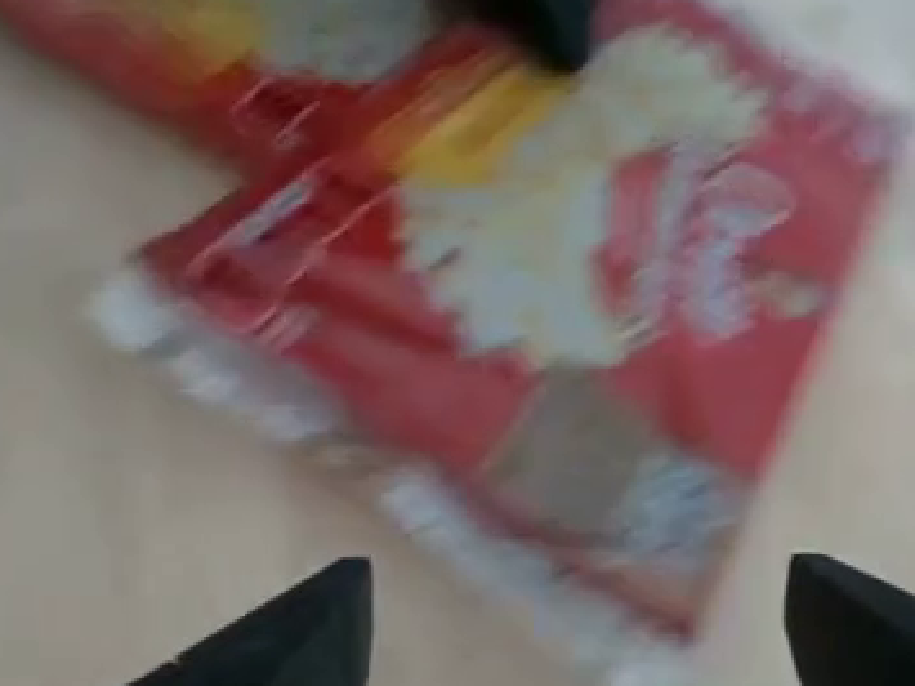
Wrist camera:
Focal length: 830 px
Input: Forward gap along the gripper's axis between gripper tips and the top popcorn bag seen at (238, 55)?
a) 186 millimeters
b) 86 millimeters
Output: b)
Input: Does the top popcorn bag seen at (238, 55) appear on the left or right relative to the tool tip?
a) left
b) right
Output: a)
